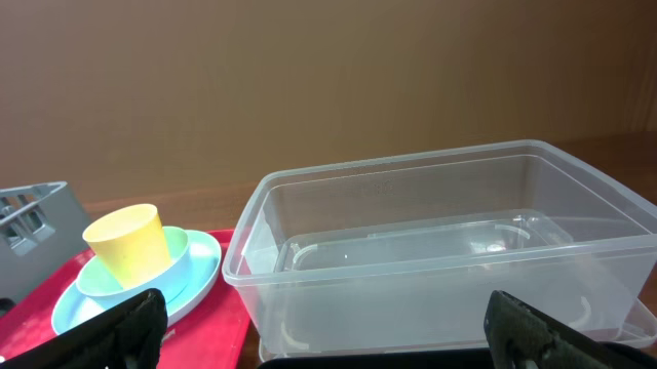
Going by depth from the camera, is point (33, 249) the nearer one relative to the bowl seen at (185, 251)? (yes/no)
=> No.
For this image, determine the depth of point (618, 117). Tell me briefly.
=> Estimated at 562 mm.
Between the bowl seen at (185, 251) and point (618, 117), how far is it? Tell me briefly.
=> ~708 mm
